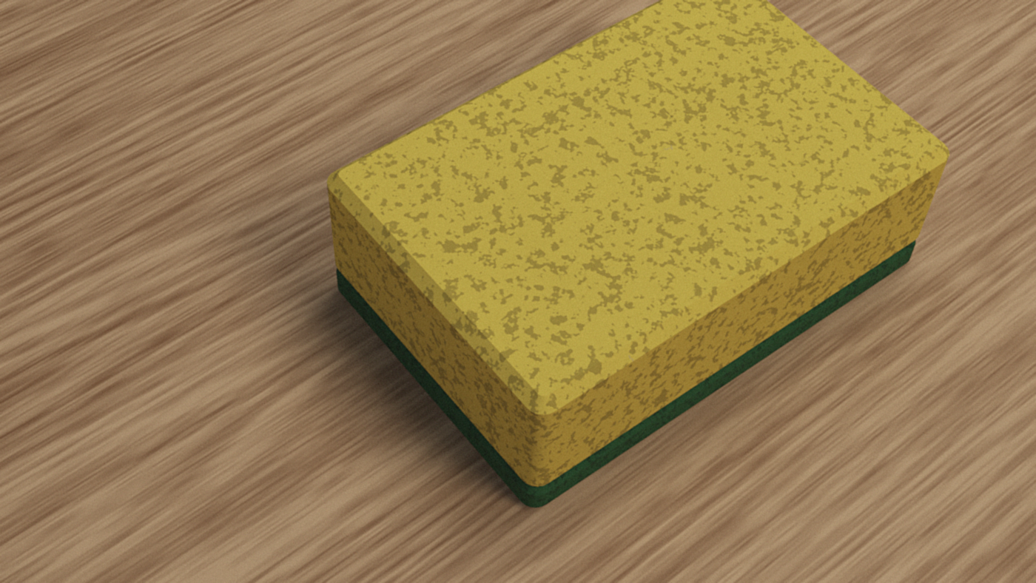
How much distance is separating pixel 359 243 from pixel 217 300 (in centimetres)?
3.6

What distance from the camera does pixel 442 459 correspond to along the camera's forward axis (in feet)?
0.842

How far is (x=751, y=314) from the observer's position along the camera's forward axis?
252 millimetres

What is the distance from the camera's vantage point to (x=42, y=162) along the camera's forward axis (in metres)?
0.294

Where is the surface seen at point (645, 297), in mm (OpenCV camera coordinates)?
(20, 1, 239)

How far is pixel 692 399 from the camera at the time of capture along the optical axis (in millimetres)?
261

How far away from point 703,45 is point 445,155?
0.053 metres

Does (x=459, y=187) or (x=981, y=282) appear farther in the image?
(x=981, y=282)

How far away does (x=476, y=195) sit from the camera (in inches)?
9.87

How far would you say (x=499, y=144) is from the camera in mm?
258

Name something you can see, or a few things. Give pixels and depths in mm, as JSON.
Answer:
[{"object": "sponge", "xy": [627, 229], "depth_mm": 247}]

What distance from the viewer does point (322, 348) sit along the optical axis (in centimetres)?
26.9

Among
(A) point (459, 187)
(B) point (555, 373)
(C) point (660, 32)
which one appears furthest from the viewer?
(C) point (660, 32)

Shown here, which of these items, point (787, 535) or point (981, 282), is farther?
point (981, 282)

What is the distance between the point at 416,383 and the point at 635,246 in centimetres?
4.8

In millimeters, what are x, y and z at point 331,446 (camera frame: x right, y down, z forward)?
(-31, 26, 257)

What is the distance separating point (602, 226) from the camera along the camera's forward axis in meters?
0.248

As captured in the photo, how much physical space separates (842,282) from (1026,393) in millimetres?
38
